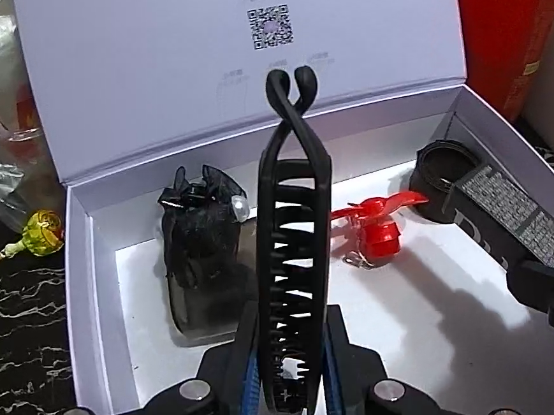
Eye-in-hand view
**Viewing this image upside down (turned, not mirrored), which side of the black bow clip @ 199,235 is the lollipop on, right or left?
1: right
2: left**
1

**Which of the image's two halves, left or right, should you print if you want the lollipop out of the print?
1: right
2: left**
1

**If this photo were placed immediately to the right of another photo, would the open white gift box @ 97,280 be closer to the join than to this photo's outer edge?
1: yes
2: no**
1

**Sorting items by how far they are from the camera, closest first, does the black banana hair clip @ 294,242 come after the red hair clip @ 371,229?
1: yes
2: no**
2

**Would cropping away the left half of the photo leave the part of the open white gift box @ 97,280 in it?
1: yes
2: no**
2

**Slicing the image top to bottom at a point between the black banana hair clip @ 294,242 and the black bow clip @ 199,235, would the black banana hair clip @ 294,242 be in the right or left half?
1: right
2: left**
1

